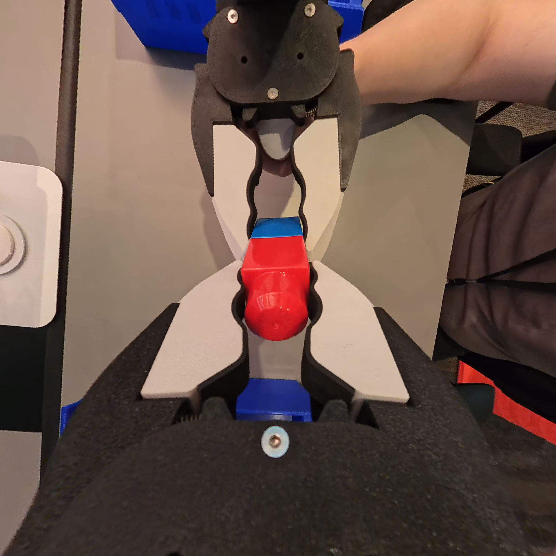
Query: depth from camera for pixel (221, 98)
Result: Estimated at 0.135 m.
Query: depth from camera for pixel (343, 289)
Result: Estimated at 0.104 m.
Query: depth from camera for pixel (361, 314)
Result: Estimated at 0.090 m.
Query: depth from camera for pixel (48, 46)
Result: Estimated at 0.312 m.
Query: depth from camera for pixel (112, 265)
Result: Estimated at 0.341 m.
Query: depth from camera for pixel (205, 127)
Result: Estimated at 0.139 m.
